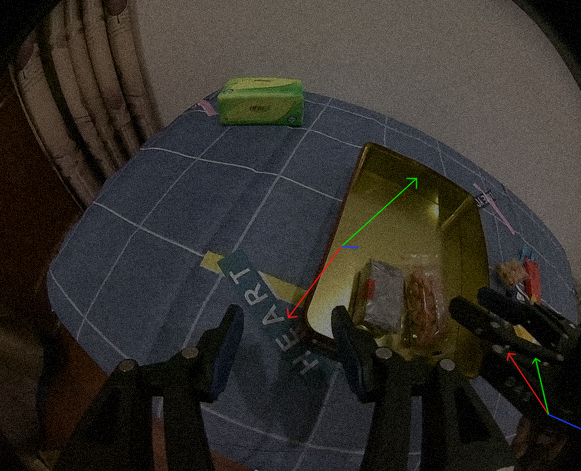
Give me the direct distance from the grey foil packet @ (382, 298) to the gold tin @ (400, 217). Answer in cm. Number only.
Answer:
12.4
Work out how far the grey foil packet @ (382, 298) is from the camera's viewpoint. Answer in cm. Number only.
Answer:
16.7
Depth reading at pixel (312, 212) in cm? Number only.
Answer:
23.5
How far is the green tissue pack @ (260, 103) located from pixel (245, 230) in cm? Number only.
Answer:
21.1
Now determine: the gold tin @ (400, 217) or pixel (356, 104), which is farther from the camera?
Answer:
pixel (356, 104)
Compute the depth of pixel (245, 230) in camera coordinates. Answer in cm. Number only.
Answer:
21.8
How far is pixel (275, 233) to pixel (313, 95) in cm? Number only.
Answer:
37.2
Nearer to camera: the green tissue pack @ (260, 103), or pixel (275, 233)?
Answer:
pixel (275, 233)
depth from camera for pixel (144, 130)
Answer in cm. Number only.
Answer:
57.8
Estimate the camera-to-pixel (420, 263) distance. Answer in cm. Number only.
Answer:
21.1
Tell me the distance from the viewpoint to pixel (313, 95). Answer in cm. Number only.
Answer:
39.7
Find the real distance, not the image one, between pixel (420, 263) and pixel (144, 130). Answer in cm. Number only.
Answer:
85.5
